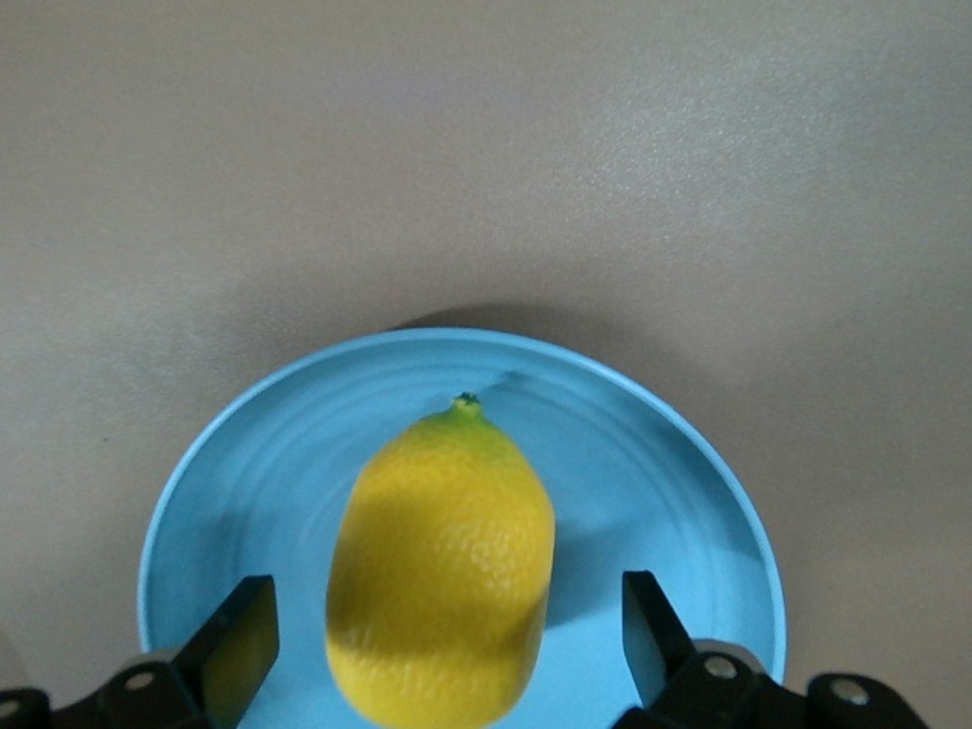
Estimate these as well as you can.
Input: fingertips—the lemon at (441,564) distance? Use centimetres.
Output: 3.4 centimetres.
